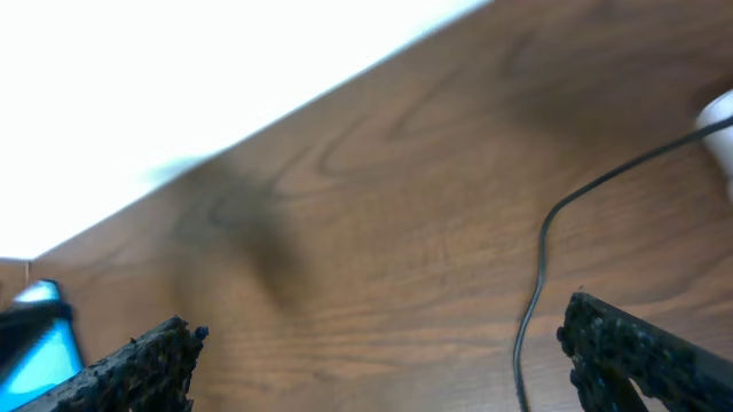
Left or right: which way must the jaws travel to line up with the phone?
=> left
Tell me whether the jaws would still fall short of the phone once pushed 20cm along their axis.
=> no
up or down in the cam view to aim at the phone
=> down
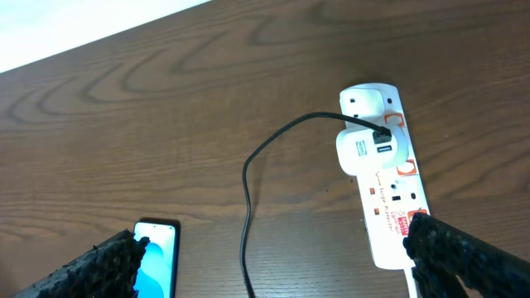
Left or right: which way must the jaws travel to line up with the phone?
=> left
Tell me whether the jaws would still fall short of the phone once pushed 9.9cm along their axis.
=> yes
up or down in the cam view to aim at the phone
=> down
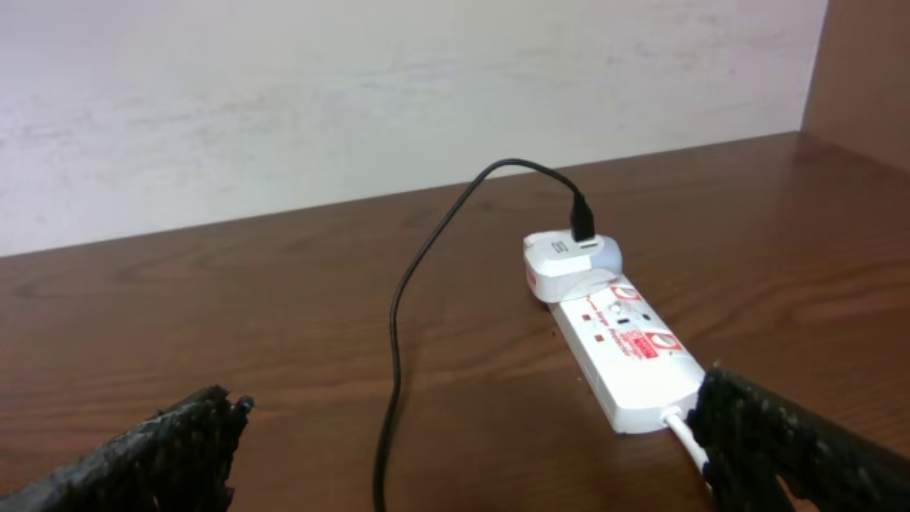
Left or right: which way must the jaws travel to line up with the white plug at <573, 268>?
=> right
